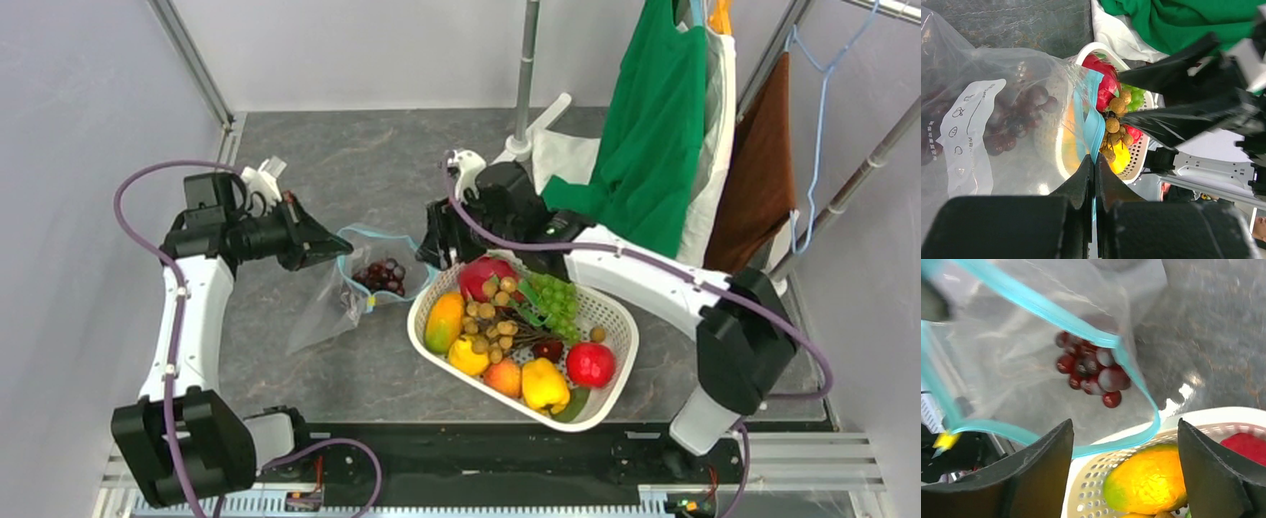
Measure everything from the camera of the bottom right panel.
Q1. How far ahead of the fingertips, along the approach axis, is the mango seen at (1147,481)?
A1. about 1.4 cm

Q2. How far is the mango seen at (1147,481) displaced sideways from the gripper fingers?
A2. right: 1.9 cm

